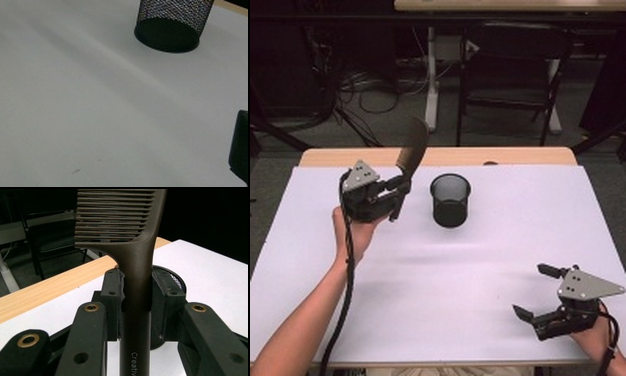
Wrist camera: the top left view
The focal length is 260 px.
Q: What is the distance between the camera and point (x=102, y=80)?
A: 258 mm
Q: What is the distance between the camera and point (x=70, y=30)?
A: 332 mm
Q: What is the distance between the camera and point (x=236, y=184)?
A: 188 mm
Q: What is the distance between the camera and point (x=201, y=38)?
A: 356 mm
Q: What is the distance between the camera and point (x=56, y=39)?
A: 308 mm
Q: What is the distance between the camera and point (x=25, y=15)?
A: 349 mm
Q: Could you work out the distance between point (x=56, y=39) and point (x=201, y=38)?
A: 187 mm
